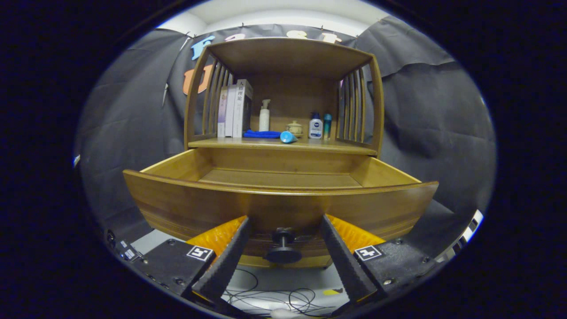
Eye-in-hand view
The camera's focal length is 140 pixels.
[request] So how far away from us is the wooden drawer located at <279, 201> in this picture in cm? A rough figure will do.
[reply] About 13cm
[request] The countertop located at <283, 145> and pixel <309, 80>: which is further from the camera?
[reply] Pixel <309, 80>
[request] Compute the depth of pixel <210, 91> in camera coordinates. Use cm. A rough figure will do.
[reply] About 39cm
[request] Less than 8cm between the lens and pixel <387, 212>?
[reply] No
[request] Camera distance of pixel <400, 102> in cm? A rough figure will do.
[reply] About 60cm
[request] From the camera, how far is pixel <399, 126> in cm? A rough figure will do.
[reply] About 66cm
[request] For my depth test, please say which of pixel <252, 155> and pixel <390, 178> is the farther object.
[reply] Pixel <252, 155>
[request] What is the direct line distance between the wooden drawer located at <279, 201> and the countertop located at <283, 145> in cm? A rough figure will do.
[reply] About 22cm
